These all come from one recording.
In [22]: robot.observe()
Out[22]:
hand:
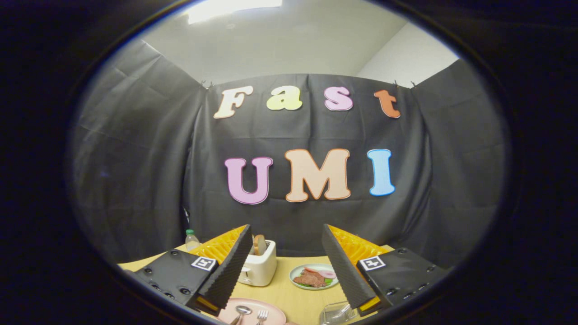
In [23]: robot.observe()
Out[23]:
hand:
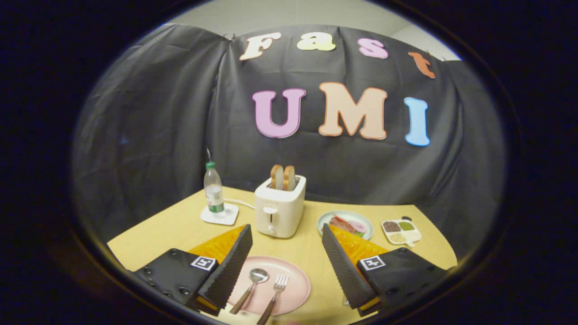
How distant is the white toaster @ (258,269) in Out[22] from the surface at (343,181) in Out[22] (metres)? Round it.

0.63 metres

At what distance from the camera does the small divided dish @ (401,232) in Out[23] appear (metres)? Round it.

0.38 metres

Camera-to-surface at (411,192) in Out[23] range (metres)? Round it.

0.61 metres

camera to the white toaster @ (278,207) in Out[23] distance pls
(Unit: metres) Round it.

0.38 metres

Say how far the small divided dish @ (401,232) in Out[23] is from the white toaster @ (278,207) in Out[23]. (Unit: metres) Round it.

0.45 metres

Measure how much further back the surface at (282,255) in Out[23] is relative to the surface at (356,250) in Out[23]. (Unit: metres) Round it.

0.25 metres

